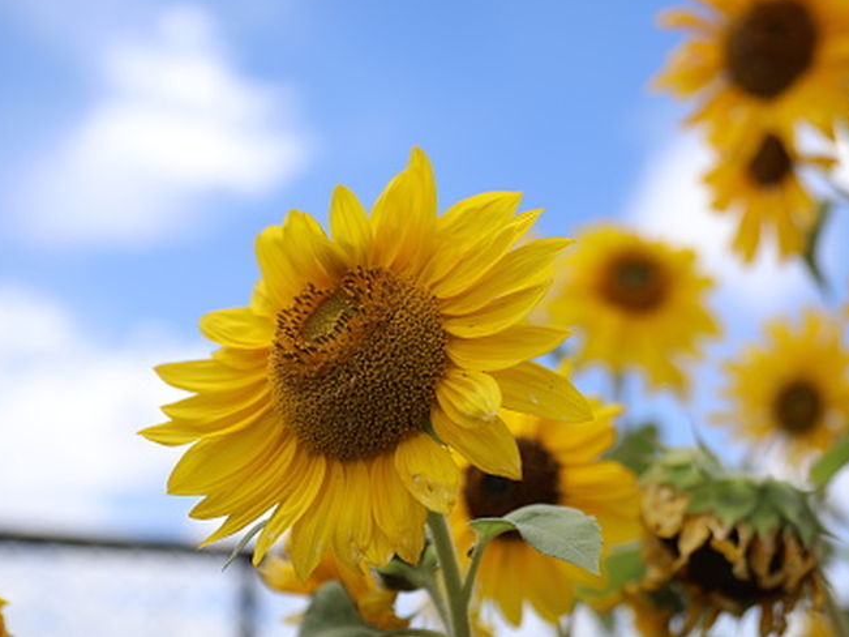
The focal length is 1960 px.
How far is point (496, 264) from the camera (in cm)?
74.2
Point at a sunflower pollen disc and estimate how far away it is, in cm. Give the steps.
Position in the image: (357, 364)
Opposite edges: (312, 450), (402, 279)
Size in the image = √((402 - 312)² + (450 - 279)²) = 193 px
Actual size ≈ 7.3 cm
Distance = focal length · actual size / size in the image = 1960 · 7.3 / 193 = 74.1 cm
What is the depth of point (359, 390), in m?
0.74
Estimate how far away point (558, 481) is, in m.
0.88
